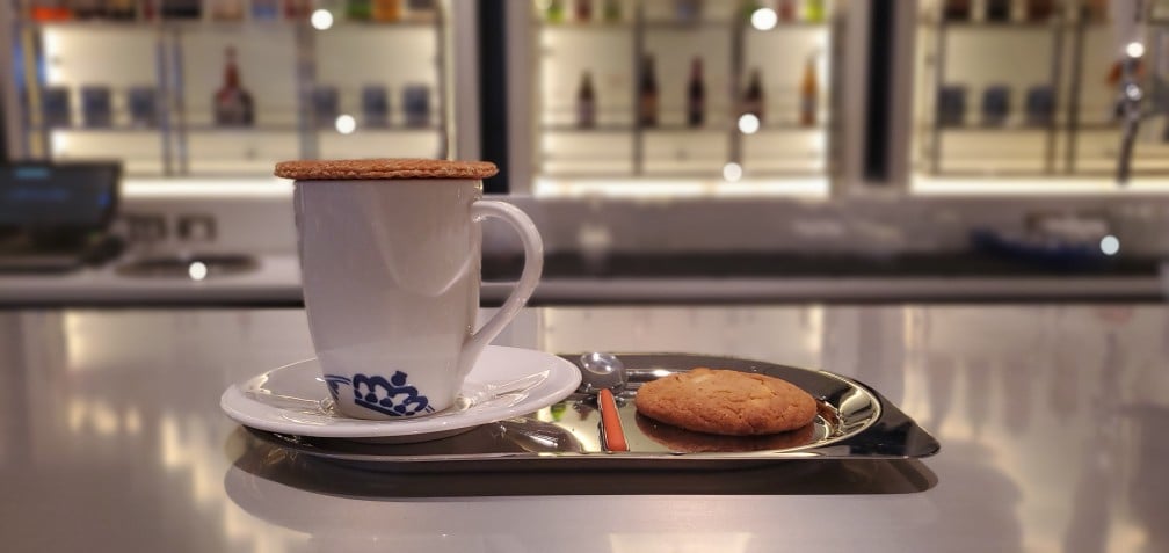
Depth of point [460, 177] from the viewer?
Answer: around 55.2 centimetres
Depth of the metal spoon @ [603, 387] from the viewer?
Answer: around 63.9 centimetres
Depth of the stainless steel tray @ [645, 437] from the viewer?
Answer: around 56.4 centimetres
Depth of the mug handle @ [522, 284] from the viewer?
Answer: around 57.9 centimetres
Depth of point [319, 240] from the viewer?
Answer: around 54.9 centimetres
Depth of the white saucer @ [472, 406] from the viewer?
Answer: around 58.9 centimetres
